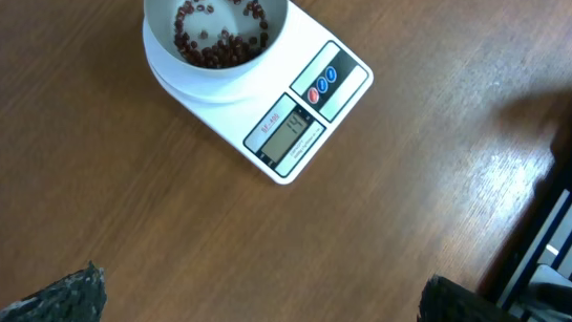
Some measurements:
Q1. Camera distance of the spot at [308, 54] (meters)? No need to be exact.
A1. about 0.35 meters

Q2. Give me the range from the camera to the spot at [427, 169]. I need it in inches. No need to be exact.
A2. about 14 inches

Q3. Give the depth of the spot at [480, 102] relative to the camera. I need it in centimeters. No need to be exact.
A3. about 38 centimeters

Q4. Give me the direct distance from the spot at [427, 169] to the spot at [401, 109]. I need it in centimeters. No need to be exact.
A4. about 7 centimeters

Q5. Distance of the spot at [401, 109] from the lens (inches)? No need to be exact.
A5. about 15 inches

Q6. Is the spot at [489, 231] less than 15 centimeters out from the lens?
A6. no

